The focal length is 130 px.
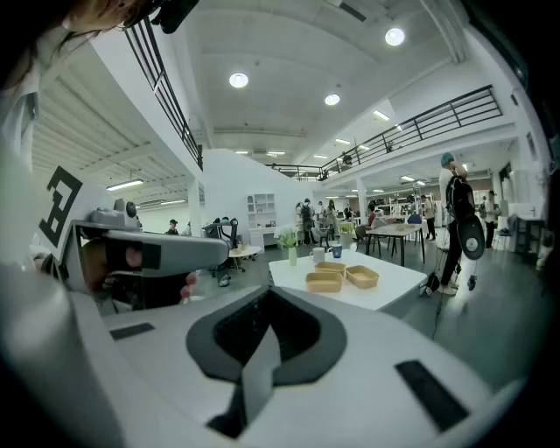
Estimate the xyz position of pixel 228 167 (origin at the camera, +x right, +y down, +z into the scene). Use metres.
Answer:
(-1.413, -1.777, 3.929)

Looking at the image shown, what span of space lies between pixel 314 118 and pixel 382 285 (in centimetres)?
652.3

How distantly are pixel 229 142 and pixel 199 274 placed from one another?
17.344 feet

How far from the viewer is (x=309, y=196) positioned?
503.3cm

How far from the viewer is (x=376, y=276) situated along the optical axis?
48.4 cm

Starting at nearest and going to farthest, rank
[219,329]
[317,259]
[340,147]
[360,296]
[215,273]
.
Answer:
[219,329]
[360,296]
[317,259]
[215,273]
[340,147]

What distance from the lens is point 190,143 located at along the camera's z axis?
2942mm

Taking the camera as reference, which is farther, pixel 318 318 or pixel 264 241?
pixel 264 241

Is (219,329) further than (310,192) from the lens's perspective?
No

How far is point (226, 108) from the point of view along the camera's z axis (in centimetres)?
360.0

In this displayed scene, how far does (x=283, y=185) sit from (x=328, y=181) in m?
2.301

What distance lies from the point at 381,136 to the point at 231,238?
5.774m

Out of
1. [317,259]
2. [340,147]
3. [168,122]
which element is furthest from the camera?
[340,147]

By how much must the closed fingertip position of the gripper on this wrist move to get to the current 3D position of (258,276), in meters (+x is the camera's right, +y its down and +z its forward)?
(-0.261, 0.961, 2.244)

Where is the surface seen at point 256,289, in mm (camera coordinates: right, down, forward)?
(-13, 53, 98)

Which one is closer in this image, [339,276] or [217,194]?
[339,276]

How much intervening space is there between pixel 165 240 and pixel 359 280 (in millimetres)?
652

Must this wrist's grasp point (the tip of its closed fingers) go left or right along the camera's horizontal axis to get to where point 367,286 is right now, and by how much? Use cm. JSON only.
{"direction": "right", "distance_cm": 41.5}

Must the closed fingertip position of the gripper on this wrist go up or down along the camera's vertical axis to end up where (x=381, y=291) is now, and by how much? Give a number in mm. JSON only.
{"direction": "down", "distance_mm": 228}

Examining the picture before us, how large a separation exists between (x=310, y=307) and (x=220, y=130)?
6397 mm

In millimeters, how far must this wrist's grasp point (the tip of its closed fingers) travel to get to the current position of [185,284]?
83

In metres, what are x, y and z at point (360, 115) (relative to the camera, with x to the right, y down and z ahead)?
(3.115, -3.787, 3.365)

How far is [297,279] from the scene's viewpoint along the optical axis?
2.169 feet

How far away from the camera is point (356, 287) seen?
49.1 cm

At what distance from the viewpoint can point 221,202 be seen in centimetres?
380.7

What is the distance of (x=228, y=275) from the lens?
2.473m

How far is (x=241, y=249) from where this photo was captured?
178.9 cm
